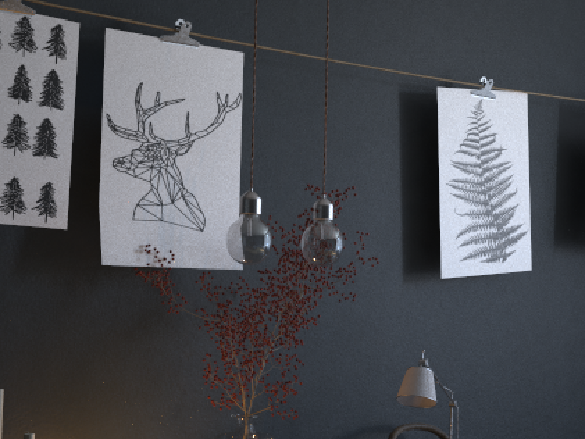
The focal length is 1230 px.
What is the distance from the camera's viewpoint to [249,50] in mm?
3828

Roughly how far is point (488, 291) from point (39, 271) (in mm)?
1745

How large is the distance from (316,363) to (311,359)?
22 mm

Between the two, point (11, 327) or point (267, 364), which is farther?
point (267, 364)

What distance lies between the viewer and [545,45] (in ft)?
15.4

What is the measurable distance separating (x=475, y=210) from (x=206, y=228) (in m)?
1.13

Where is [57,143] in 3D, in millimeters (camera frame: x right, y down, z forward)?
(-611, -200, 3327)

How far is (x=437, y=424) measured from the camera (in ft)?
14.1

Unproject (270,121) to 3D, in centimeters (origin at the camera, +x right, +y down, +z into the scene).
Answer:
(-7, -31, 387)

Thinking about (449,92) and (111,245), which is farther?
(449,92)

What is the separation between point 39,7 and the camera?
11.2 ft

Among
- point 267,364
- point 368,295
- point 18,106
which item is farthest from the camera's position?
point 368,295

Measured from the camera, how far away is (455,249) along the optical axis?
13.9ft

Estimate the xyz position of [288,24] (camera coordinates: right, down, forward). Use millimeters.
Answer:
(-12, -620, 3922)

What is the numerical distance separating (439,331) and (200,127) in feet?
4.05

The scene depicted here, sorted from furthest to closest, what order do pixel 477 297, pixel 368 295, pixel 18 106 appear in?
pixel 477 297, pixel 368 295, pixel 18 106

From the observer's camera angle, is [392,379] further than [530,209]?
No

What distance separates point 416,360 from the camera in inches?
166

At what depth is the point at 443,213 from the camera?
420cm

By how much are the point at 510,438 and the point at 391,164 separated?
1.15 meters

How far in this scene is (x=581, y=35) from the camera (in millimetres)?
4822

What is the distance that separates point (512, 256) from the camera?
14.4ft

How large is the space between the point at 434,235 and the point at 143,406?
125 centimetres
